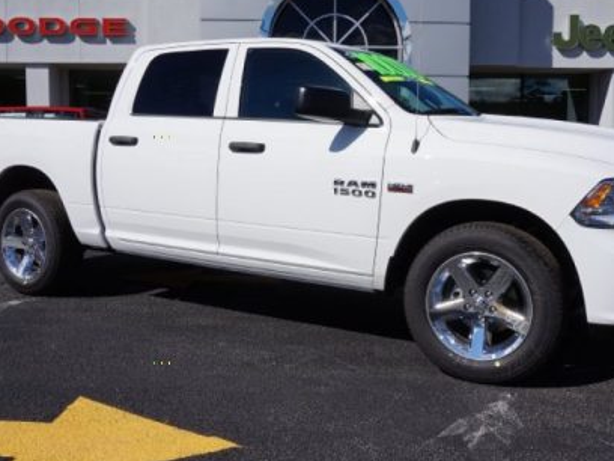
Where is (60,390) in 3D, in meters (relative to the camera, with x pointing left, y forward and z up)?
(1.34, 3.97, -0.87)

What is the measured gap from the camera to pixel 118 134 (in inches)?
208

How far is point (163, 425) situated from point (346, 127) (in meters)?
1.99

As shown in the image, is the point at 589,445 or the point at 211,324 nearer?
the point at 589,445

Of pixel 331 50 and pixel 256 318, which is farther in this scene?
pixel 256 318

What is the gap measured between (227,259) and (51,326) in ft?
4.60

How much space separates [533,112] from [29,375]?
1975 cm

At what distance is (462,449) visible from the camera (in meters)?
3.22

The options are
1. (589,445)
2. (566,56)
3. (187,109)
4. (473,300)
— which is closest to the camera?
(589,445)

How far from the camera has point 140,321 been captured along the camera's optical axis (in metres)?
5.32

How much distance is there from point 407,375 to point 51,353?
223cm

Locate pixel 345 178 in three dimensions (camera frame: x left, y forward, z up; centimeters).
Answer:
(-23, 427, 31)

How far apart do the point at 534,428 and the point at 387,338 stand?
62.4 inches

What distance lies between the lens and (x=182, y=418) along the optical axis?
360 centimetres

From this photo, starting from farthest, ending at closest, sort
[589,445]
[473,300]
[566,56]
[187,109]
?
[566,56]
[187,109]
[473,300]
[589,445]

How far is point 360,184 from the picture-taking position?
422 cm

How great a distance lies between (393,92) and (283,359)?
1809 millimetres

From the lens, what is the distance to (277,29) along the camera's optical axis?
17644 millimetres

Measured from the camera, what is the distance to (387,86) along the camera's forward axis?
4487 millimetres

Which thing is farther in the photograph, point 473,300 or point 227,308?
point 227,308

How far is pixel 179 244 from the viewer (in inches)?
199

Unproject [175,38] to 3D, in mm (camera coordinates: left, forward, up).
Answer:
(3569, 19216, 5210)

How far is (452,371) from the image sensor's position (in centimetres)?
403
